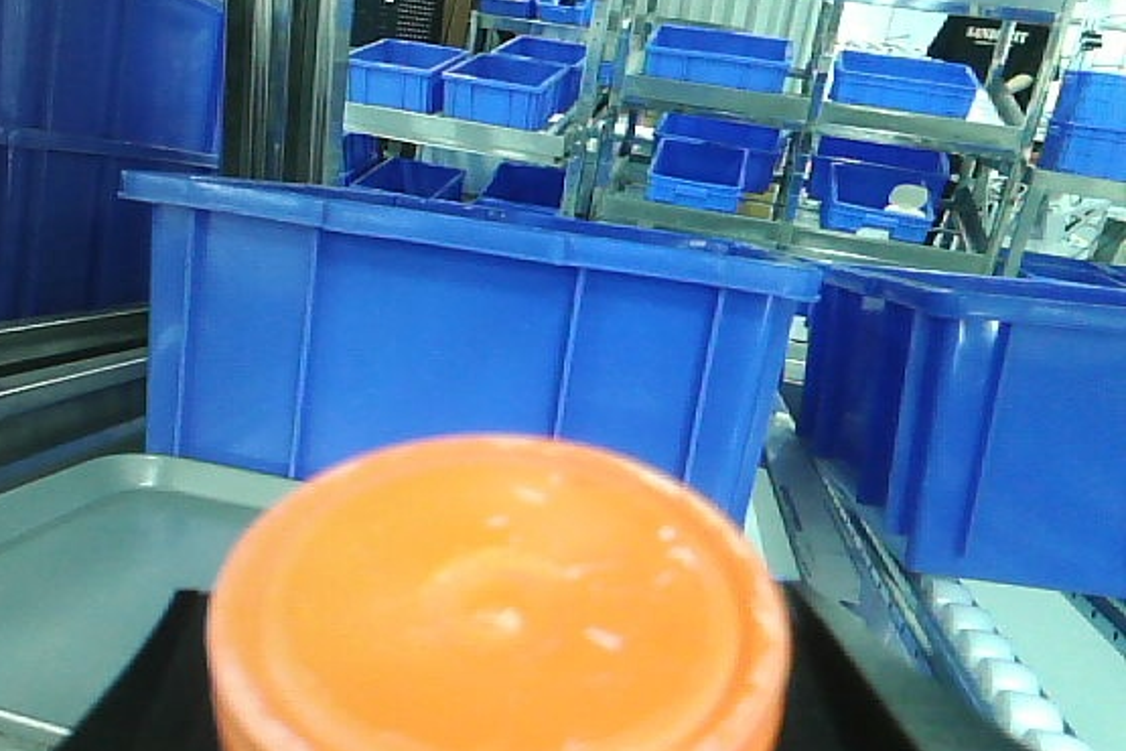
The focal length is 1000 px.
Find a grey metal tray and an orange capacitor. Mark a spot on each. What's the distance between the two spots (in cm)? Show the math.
Grey metal tray: pixel (11, 575), depth ≈ 42.5 cm
Orange capacitor: pixel (498, 626), depth ≈ 8.0 cm
Difference across the image ≈ 20.8 cm
Depth difference = 42.5 - 8.0 = 34.5 cm
Distance = √(difference across the image² + depth difference²) = √(20.8² + 34.5²) = 40.3 cm
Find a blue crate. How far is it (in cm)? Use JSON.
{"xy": [437, 331], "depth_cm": 52.0}
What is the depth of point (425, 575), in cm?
8.4
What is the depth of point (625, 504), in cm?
9.3
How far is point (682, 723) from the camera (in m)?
0.07
